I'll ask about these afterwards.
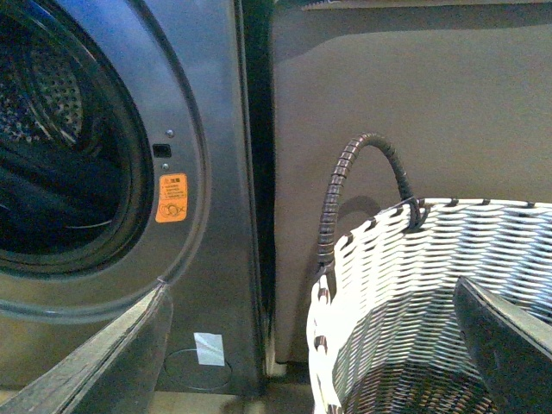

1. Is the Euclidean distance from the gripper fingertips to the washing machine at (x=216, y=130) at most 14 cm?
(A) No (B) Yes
A
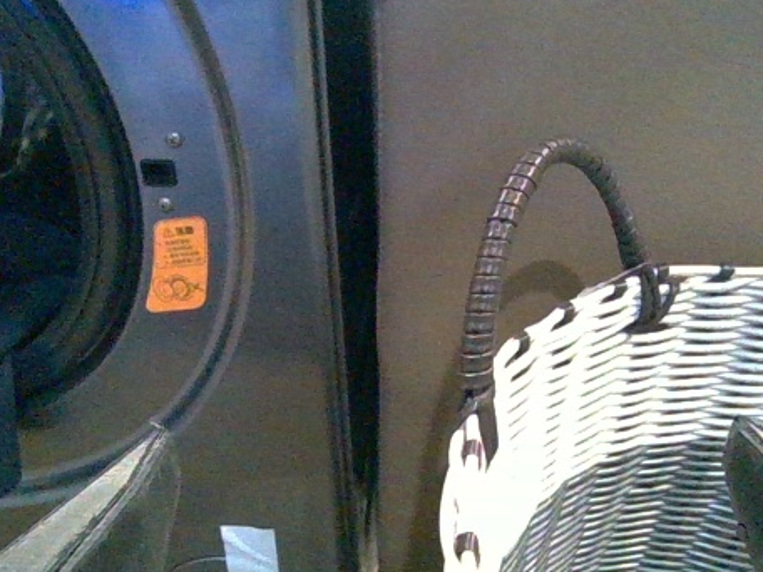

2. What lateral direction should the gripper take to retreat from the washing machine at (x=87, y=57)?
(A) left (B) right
B
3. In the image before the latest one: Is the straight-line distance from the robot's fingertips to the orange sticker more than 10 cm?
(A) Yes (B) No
A
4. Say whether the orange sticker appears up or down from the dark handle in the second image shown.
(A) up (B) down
B
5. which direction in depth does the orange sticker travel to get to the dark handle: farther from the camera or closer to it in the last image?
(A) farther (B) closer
B
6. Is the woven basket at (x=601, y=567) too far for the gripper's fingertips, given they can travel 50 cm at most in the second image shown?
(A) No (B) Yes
A
